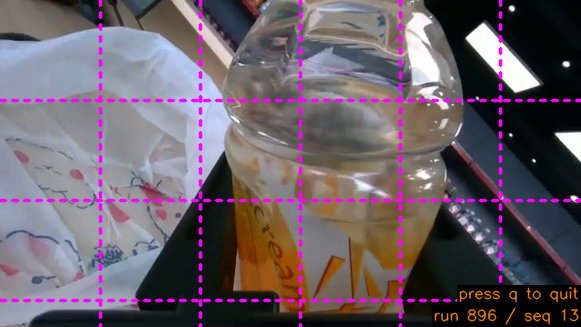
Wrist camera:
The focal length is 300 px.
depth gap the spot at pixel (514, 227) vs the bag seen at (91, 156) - 136cm
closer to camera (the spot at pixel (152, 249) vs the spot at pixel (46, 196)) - The spot at pixel (46, 196)
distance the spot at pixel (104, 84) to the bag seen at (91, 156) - 9cm
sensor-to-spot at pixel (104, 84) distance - 37cm
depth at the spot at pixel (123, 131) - 39cm
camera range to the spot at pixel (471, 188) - 179cm
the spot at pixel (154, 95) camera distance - 39cm
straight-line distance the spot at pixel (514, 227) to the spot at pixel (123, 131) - 203cm
